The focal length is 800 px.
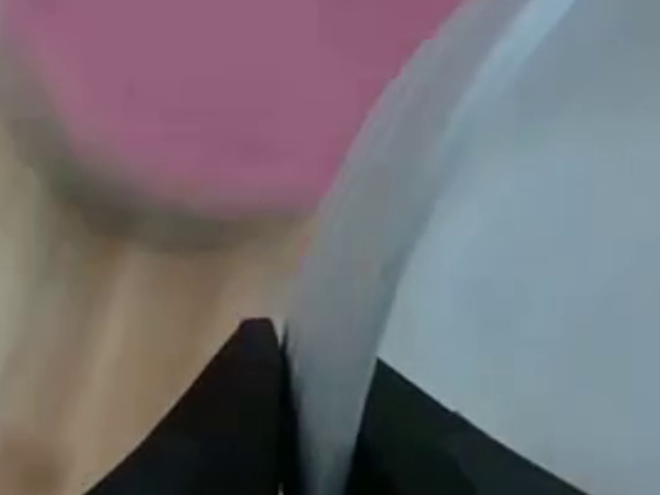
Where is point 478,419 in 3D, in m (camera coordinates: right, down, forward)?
(0.023, 0.027, 0.134)

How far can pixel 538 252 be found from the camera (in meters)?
0.133

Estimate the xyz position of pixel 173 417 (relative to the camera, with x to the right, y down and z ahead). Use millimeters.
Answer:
(-15, 16, 74)

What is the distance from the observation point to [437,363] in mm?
129

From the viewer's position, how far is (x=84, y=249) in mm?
320

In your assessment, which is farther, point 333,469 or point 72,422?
point 72,422

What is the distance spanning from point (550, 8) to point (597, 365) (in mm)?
80

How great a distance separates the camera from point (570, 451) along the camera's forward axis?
14.1cm

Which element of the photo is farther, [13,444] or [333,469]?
[13,444]

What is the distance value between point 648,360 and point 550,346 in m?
0.019

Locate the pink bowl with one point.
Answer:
[225,11]

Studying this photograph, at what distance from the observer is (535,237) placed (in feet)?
0.435

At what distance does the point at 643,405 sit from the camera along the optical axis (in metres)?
0.145

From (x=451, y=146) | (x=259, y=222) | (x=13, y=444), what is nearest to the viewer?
(x=451, y=146)

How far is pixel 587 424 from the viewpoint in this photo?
0.142m

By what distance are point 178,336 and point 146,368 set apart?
19 millimetres

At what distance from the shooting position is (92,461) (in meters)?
0.307

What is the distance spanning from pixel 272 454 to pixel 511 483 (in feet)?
0.064
